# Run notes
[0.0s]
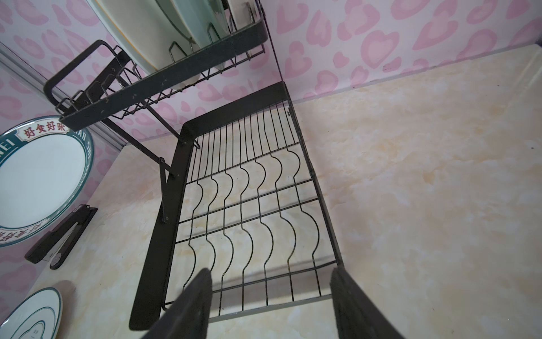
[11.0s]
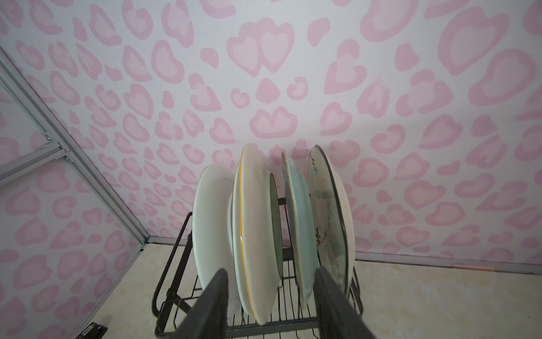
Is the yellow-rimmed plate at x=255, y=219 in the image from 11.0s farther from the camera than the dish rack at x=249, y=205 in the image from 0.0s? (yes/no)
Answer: no
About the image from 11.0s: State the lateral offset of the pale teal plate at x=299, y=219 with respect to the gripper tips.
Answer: right by 1.2 in
